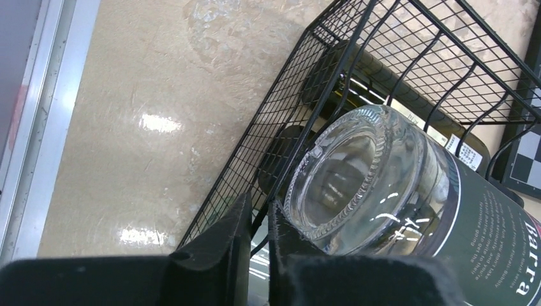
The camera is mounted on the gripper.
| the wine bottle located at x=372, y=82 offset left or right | right 9.7 centimeters |
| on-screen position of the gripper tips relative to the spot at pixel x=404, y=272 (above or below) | above |
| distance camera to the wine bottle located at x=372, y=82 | 24.7 centimeters |
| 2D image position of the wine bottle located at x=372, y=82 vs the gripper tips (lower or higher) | higher |
